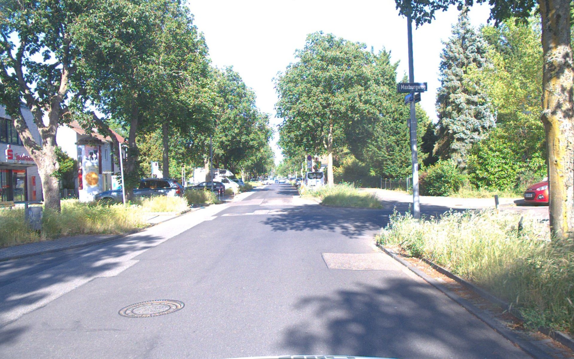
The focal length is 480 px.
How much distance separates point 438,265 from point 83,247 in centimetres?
889

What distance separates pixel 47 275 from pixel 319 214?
1249cm

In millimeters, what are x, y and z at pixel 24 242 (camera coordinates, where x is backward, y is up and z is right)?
(-12704, -1648, -7041)

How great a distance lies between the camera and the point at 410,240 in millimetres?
9321

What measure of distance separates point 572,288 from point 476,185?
2410 centimetres

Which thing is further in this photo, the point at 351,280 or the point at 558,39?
the point at 351,280

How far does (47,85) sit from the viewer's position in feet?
58.3

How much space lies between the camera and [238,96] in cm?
5297

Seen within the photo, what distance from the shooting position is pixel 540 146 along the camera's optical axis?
973 inches

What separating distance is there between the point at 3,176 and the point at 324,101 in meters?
24.4

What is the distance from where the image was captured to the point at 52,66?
60.0 feet

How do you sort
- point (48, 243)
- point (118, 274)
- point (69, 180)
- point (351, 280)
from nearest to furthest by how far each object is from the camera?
point (351, 280) → point (118, 274) → point (48, 243) → point (69, 180)

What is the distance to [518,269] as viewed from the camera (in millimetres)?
5789

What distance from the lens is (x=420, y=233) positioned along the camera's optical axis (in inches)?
367

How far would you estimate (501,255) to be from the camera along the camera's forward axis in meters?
6.13

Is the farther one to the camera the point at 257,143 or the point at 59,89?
the point at 257,143

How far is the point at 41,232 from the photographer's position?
13400 millimetres

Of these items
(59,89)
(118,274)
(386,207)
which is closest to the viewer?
(118,274)

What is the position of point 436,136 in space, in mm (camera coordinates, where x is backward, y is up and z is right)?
(-58065, 4589, 17417)

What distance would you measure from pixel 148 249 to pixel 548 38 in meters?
8.88

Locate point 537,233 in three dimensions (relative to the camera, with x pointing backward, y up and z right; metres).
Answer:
(-6.71, -0.75, 3.42)

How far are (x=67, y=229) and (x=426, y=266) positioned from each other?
10865mm

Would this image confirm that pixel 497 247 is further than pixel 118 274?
No
